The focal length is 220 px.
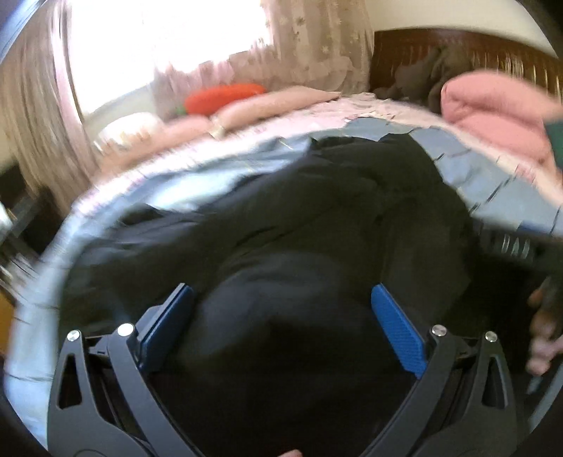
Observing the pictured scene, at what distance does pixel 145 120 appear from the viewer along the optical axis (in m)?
0.824

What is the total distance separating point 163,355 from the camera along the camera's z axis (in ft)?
0.230

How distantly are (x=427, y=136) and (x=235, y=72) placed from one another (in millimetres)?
1148

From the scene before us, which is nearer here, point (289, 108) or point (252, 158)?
point (252, 158)

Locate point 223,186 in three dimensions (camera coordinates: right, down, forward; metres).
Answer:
(-0.116, -0.078, 0.422)

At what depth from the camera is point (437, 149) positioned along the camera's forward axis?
39.3 centimetres

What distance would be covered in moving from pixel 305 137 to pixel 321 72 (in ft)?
3.299

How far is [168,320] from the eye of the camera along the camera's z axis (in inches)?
3.18

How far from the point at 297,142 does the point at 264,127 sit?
0.962 ft

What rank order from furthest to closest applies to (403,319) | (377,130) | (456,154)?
1. (377,130)
2. (456,154)
3. (403,319)

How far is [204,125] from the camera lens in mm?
918

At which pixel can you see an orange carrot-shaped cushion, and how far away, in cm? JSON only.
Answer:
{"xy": [225, 96], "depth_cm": 102.8}

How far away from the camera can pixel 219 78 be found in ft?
3.478

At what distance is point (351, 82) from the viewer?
4.080 ft

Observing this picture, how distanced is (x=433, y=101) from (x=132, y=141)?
1.371 meters

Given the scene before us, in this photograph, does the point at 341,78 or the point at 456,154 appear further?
the point at 341,78

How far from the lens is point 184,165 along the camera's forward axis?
595 millimetres

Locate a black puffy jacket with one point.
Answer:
(316, 225)

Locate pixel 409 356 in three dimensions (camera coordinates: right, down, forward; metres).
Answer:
(0.052, 0.053, 0.063)
